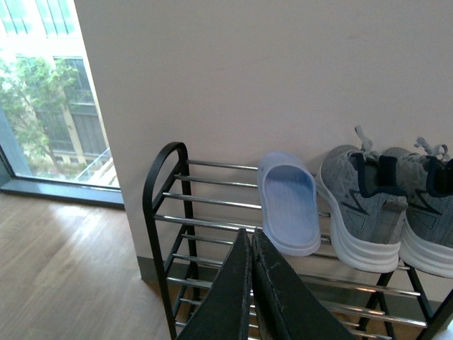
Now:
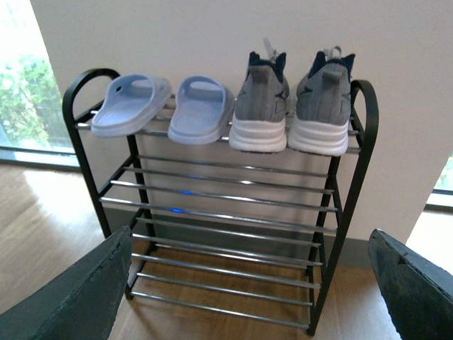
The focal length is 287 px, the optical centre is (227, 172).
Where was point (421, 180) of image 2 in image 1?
hidden
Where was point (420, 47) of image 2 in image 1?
[425, 54]
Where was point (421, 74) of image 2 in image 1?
[426, 81]
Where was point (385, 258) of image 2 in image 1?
on the gripper
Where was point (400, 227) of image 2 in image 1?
hidden
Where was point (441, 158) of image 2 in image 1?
hidden
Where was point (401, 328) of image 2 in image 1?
on the gripper
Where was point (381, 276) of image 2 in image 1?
on the gripper
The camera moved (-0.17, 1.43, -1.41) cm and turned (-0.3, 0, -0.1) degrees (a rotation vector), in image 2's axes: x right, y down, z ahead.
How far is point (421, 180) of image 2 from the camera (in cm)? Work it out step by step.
Match in image 1: hidden, so can't triangulate
Estimated depth ≈ 57.8 cm
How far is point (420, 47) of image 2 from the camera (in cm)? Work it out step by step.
Match in image 1: (425, 54)
Lens distortion: small
Corrected for the turn = (425, 54) rotated by (0.3, 0, 0.1) degrees = (426, 53)
Disparity in x = 426 - 420 = 6 px, too small to triangulate
Estimated depth ≈ 46.0 cm
